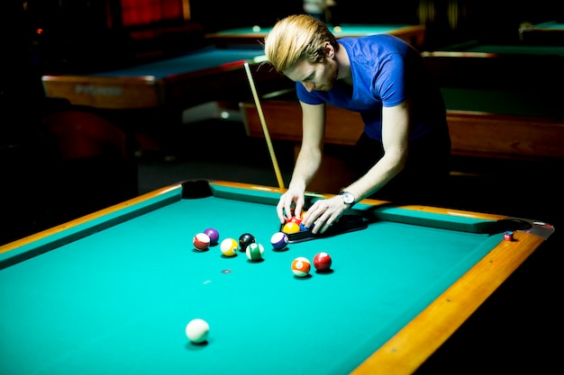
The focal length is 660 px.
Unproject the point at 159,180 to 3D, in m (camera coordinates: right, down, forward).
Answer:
(-0.90, -0.05, 4.86)

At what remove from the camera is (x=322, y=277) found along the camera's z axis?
1.68m

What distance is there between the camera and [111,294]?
5.36 feet

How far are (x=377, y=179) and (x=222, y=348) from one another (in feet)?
3.26

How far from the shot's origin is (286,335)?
4.48 feet

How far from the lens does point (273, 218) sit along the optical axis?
2.18 m

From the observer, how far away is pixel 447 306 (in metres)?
1.40

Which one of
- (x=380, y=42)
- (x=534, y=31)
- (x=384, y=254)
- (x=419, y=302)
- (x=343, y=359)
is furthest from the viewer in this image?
(x=534, y=31)

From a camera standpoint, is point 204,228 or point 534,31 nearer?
point 204,228

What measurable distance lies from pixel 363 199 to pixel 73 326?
1.06 m

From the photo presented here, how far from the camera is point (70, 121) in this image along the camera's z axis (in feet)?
11.4

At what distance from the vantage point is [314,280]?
166 centimetres

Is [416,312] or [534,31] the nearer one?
[416,312]

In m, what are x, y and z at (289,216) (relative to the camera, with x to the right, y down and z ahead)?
(0.02, 0.09, 2.09)

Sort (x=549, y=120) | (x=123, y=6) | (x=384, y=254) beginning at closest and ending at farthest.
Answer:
(x=384, y=254), (x=549, y=120), (x=123, y=6)

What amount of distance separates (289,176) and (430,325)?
3564 millimetres

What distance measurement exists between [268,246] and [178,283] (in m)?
0.34

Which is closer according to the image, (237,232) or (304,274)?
(304,274)

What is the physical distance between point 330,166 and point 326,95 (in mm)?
1610

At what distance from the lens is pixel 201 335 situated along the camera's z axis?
1.33 meters

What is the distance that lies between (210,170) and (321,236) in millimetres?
3183

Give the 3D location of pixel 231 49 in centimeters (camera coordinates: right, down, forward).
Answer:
(-52, -142, 675)

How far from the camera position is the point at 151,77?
15.5 ft
